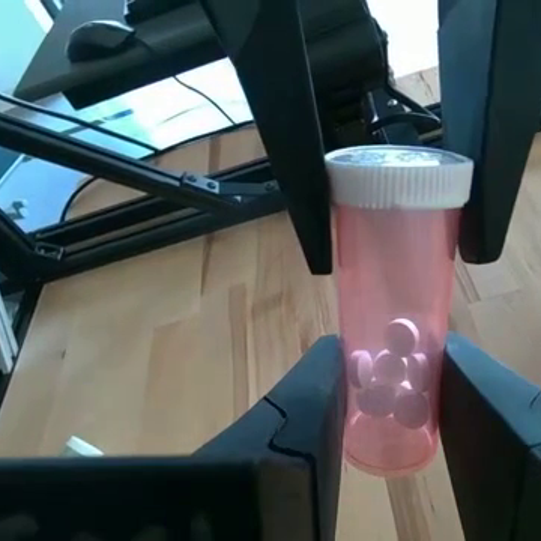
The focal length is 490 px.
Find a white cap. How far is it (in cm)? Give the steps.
Position in the image: (383, 175)
Edge pixels: (329, 177), (471, 177)
Size in the image = 471 − 329 = 142 px
Real size ≈ 2.5 cm
Distance = focal length × real size ÷ size in the image = 490 × 2.5 ÷ 142 = 8.6 cm
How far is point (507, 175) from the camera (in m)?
0.09
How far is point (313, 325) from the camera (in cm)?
39.1
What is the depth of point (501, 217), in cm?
9.6
